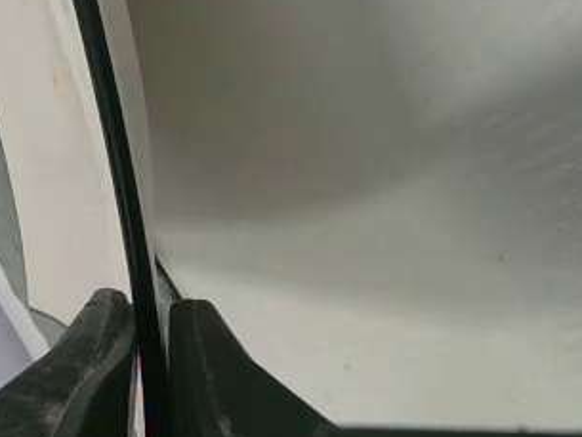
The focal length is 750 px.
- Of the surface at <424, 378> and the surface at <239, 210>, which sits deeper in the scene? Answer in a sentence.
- From the camera's viewpoint, the farther of the surface at <424, 378> and the surface at <239, 210> is the surface at <239, 210>.
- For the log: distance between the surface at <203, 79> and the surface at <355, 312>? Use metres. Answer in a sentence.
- Taking depth into account, the surface at <203, 79> and the surface at <355, 312> are 0.071 m apart.
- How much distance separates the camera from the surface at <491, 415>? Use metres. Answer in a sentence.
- By my estimate, the surface at <491, 415> is 0.168 m from the camera.
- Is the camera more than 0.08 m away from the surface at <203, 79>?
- Yes.
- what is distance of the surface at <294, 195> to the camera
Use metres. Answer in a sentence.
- The estimated depth of the surface at <294, 195> from the camera is 0.187 m.
